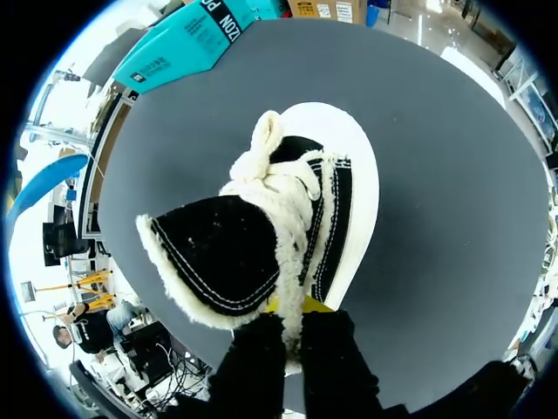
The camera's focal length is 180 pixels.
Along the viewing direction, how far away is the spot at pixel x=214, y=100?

About 23.2 centimetres.

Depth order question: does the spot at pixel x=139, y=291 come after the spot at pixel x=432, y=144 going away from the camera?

Yes.

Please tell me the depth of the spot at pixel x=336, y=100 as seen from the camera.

Depth: 18.9 centimetres.

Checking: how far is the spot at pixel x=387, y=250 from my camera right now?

17.4 centimetres from the camera.

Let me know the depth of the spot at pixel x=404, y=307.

The depth is 16.5 centimetres.

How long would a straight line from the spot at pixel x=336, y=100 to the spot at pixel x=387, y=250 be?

Around 18.9 centimetres, point to point.

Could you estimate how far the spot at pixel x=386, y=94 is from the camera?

Depth: 17.4 centimetres.

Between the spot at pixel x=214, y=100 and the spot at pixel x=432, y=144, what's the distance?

It comes to 32.2 centimetres.

